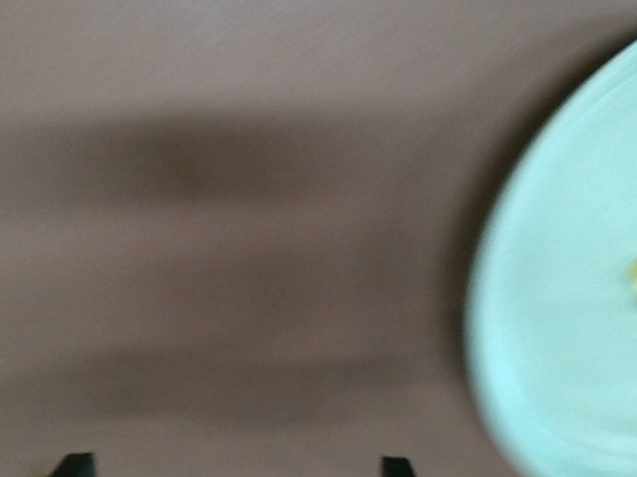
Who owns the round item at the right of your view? Can't tell from the photo.
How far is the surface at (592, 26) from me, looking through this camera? 204 millimetres or so.
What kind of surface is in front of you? A plain brownish-grey surface.
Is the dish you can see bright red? No, it's a pale turquoise or mint green.
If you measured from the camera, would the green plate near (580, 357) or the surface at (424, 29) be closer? Should be the surface at (424, 29).
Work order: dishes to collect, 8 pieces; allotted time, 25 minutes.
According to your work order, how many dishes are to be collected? The work order says 8 pieces are to be collected.
